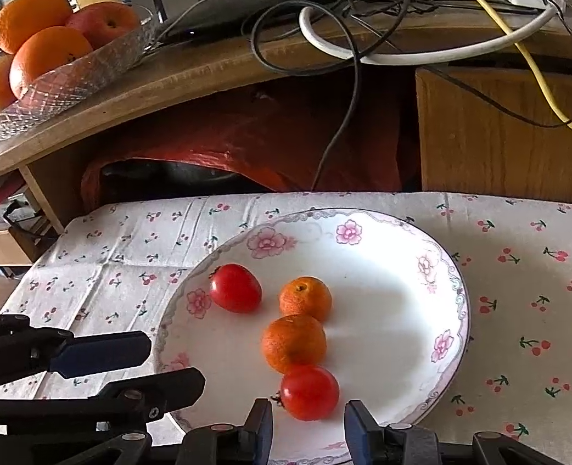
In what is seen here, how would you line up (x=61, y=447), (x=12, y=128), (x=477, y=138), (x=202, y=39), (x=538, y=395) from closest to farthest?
(x=61, y=447), (x=538, y=395), (x=477, y=138), (x=12, y=128), (x=202, y=39)

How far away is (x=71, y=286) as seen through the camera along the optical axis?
358mm

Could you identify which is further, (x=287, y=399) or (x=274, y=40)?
(x=274, y=40)

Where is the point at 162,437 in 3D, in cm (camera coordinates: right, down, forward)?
(-7.7, 12.2, 21.8)

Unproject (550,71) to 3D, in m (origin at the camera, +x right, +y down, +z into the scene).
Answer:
(0.180, -0.123, 0.227)

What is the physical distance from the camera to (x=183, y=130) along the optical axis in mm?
426

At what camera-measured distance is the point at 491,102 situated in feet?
0.733

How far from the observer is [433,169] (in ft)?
0.999

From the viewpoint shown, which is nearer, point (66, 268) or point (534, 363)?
point (534, 363)

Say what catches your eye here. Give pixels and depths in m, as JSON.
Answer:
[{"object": "flower-rimmed plate", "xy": [393, 253], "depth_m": 0.260}, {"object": "curved wooden shelf", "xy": [207, 78], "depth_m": 0.289}, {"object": "low counter", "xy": [553, 275], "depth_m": 0.227}]

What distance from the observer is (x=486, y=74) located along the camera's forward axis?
24.2 cm

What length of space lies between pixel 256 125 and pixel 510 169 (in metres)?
0.236

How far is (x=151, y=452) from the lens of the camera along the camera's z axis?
0.272 ft

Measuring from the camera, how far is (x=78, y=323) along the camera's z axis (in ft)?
1.034

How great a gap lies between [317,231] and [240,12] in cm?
24.0

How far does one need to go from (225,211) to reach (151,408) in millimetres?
232

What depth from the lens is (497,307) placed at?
225mm

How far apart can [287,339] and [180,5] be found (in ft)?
1.720
